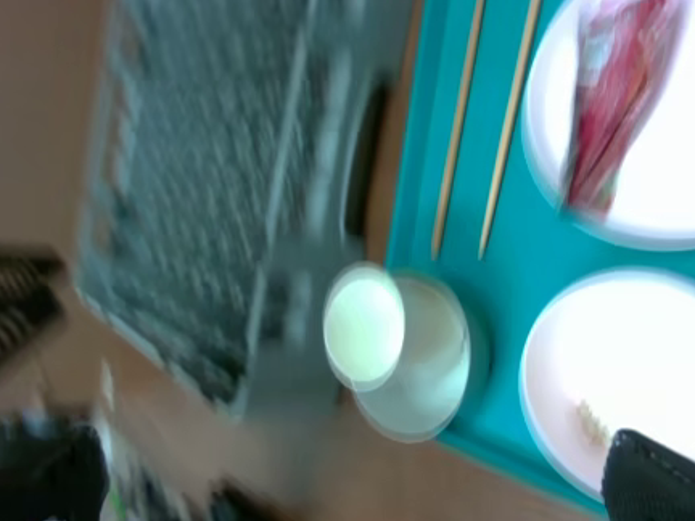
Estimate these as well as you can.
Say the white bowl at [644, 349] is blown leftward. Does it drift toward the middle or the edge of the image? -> the middle
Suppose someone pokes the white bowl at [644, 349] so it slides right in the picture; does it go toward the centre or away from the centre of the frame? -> away from the centre
